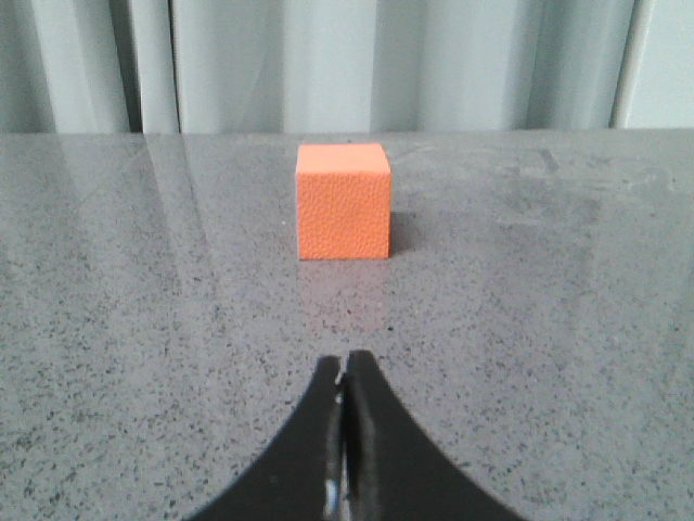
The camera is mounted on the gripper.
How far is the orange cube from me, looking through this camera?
approximately 32.7 cm
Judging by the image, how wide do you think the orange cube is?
approximately 5.8 cm
